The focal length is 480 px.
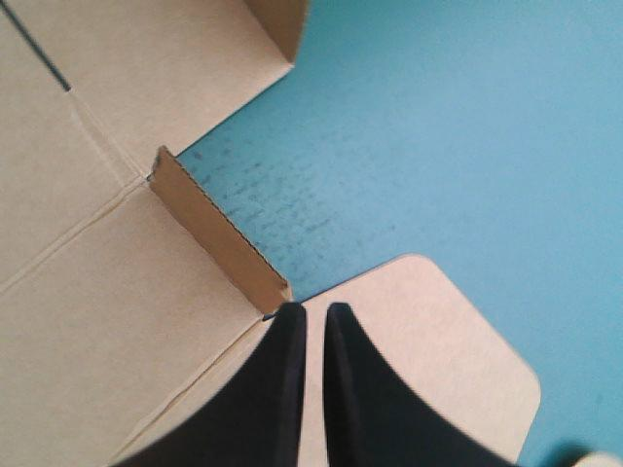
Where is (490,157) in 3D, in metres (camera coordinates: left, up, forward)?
(-0.113, 0.034, 0.304)

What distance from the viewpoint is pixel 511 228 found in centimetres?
30.3

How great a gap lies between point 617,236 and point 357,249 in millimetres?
176

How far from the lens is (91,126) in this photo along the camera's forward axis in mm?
253

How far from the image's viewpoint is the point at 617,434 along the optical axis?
307 millimetres

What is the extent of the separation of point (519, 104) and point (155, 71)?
0.223 metres

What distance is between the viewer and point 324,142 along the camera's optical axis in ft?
0.927

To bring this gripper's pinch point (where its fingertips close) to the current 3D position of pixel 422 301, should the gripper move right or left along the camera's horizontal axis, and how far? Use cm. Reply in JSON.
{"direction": "right", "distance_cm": 6.6}

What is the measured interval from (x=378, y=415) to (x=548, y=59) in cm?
31.1

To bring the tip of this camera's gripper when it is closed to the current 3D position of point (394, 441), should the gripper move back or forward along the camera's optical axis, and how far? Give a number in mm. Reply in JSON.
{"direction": "back", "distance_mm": 57}

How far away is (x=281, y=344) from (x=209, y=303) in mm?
175

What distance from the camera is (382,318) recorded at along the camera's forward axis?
0.282 meters

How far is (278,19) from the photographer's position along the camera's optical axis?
0.864 ft

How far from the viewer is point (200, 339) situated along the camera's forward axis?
26.0 centimetres

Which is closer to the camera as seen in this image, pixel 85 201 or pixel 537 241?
pixel 85 201

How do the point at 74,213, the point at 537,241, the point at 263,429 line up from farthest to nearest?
the point at 537,241
the point at 74,213
the point at 263,429

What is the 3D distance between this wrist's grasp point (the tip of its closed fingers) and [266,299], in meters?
0.117

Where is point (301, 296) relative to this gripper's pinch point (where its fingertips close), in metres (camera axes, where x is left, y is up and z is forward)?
(0.006, -0.017, 0.152)

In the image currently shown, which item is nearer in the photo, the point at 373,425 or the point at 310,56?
the point at 373,425

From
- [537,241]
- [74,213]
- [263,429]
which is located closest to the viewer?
[263,429]

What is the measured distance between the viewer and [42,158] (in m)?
0.247

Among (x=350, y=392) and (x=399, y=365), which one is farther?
(x=399, y=365)

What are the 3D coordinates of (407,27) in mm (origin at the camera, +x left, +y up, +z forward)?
(-60, 112, 297)

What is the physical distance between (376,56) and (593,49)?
0.152 meters

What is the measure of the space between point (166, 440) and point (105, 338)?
0.208 metres

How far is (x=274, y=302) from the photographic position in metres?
0.228

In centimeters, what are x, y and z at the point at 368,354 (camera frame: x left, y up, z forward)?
(-1.1, -2.8, 9.2)
